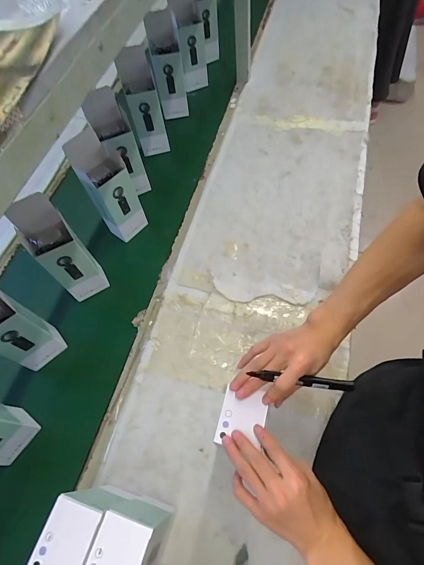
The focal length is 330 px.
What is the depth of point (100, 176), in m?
0.699
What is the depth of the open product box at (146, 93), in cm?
88.2
